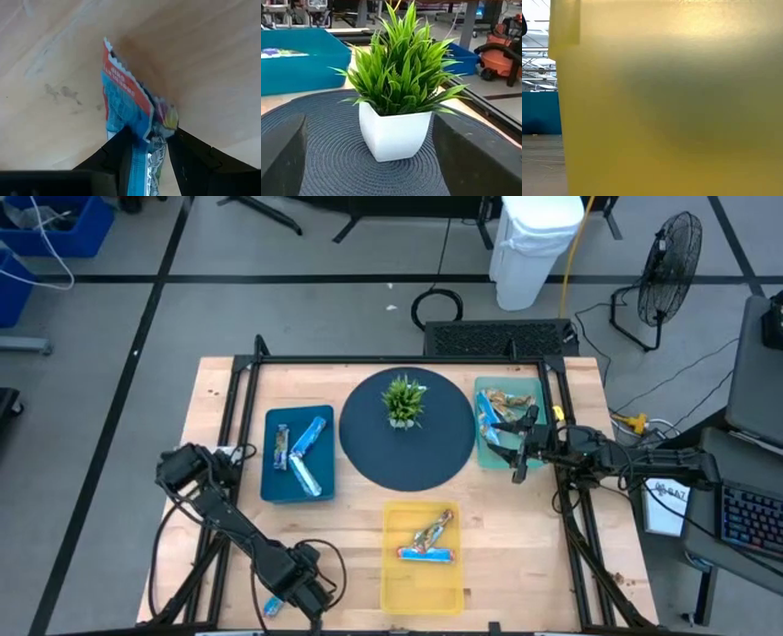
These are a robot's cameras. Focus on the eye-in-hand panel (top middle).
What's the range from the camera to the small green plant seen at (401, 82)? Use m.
I'd estimate 0.318 meters.
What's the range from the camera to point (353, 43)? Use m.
I'd estimate 0.791 meters.
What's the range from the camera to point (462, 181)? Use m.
I'd estimate 0.092 meters.
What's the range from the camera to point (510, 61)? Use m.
I'd estimate 2.779 meters.
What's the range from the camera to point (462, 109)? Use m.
I'd estimate 0.524 meters.
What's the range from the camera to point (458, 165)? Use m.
I'd estimate 0.094 meters.
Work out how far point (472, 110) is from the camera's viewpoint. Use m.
Around 0.525 meters.
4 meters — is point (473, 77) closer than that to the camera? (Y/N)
Y
